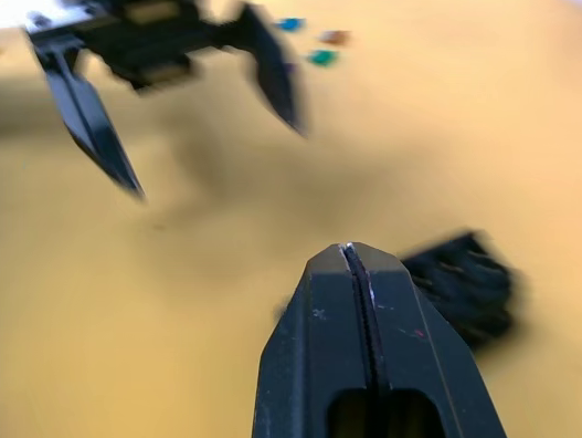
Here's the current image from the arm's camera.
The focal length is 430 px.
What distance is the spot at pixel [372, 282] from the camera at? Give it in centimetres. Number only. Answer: 7.3
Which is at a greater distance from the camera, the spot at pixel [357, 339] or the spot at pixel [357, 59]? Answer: spot at pixel [357, 59]
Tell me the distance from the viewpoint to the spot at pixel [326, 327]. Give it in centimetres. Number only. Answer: 6.5
